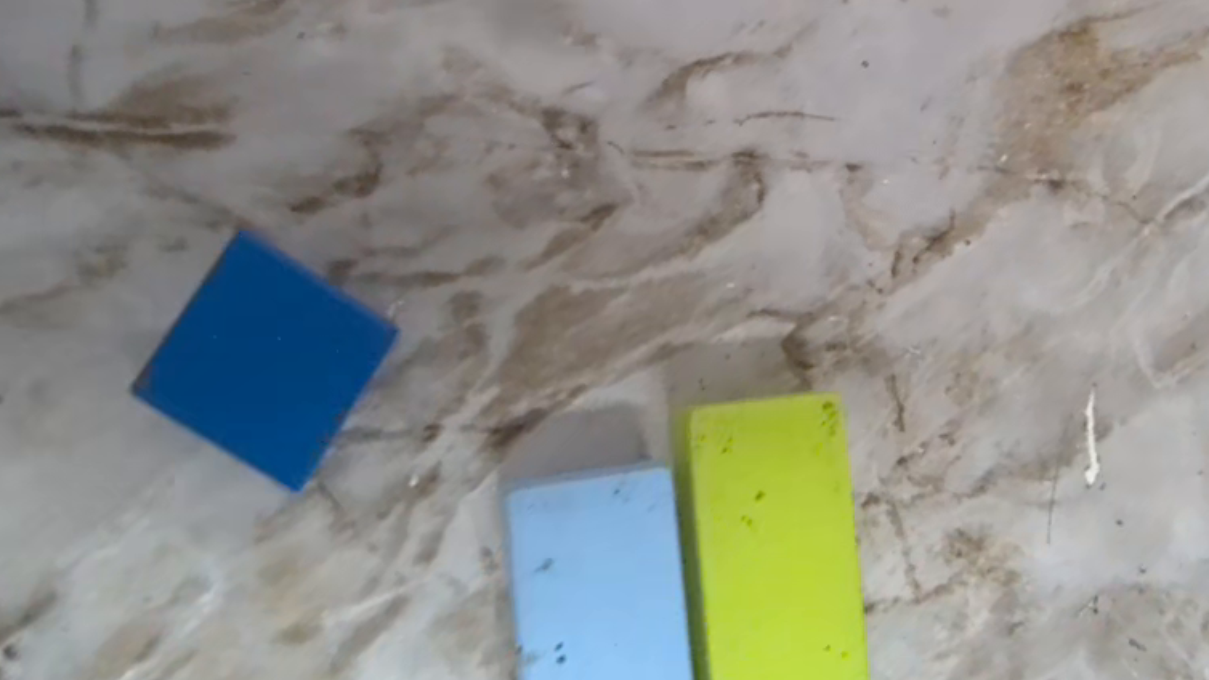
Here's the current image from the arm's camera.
If x-coordinates increased from the right edge toward the left edge, would the light blue brick seen at (608, 672) have a lower x-coordinate than the dark blue cube seen at (268, 356)?
=> Yes.
If a laser dot intended for the lime green brick seen at (773, 581) fell on the dark blue cube seen at (268, 356), would the dot be off to the left or right of where it should be?
=> Left.
